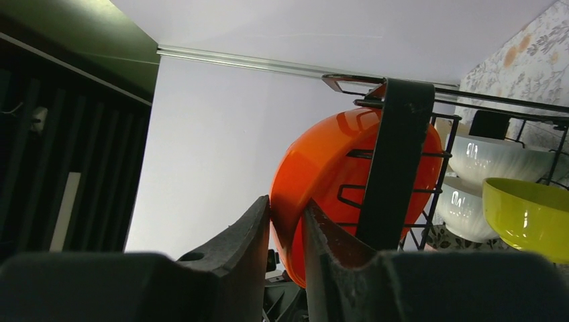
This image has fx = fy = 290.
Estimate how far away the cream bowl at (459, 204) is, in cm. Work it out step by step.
True span ~ 8.8 cm
Opposite edges: (449, 176), (474, 241)
Apparent span = sqrt((474 - 449)**2 + (241 - 176)**2) = 70 px
Depth = focal length * true span / apparent span = 290 * 8.8 / 70 = 36.5 cm
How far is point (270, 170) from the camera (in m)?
0.906
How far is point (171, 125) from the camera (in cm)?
97.7
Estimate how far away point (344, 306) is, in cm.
5.2
